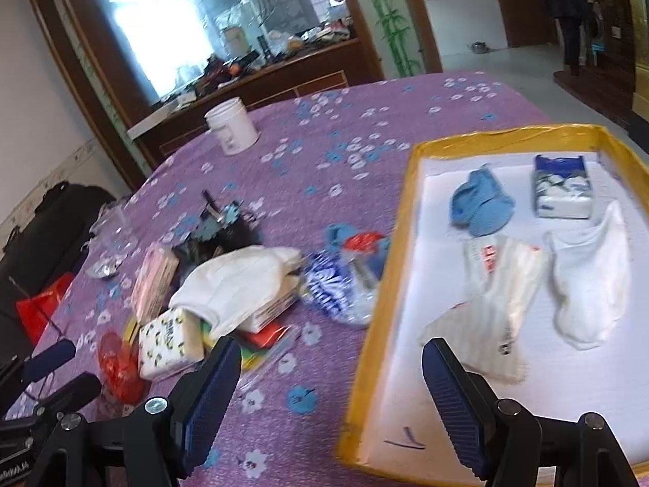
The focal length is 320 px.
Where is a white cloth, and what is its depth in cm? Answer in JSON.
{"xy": [226, 288], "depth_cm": 24.8}
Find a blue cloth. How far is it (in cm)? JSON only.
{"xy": [480, 206], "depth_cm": 23.7}
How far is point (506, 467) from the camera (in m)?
0.045
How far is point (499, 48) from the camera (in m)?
3.386
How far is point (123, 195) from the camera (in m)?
1.674
